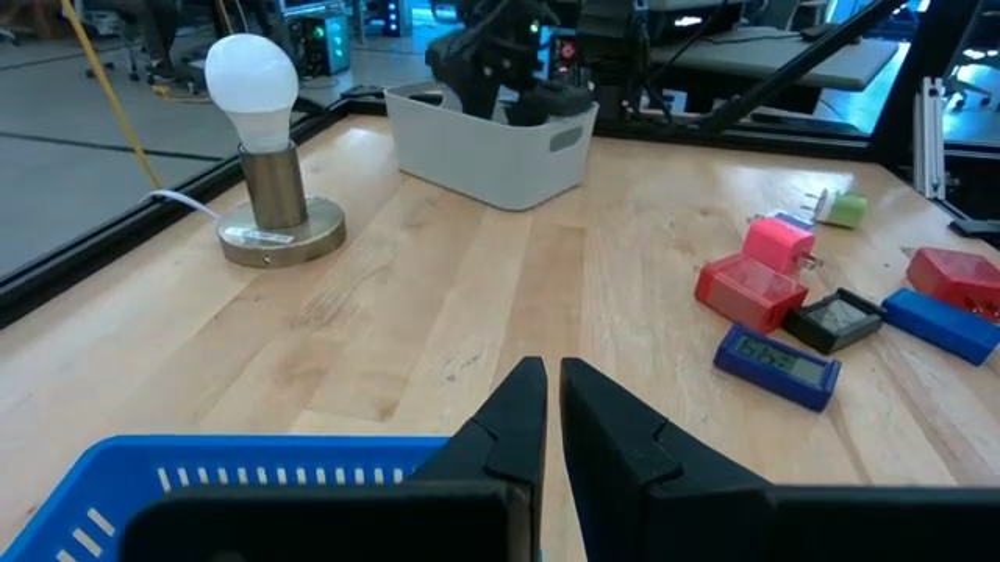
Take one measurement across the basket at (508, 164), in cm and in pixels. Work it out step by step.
Real size ≈ 20.3 cm
Edges: (393, 135), (585, 161)
Apparent size = √((585 − 393)² + (161 − 135)²) = 194 px
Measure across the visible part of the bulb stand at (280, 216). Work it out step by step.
Real size ≈ 8.6 cm
Edges: (276, 151), (284, 266)
Apparent size = √((284 − 276)² + (266 − 151)²) = 115 px
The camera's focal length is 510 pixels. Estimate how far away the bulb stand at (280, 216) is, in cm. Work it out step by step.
Distance = focal length × real size / apparent size = 510 × 8.6 / 115 = 38.1 cm
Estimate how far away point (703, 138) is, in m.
0.691
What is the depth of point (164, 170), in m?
2.559
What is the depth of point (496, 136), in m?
0.450
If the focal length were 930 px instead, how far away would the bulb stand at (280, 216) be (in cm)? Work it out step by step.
Distance = focal length × real size / apparent size = 930 × 8.6 / 115 = 69.5 cm
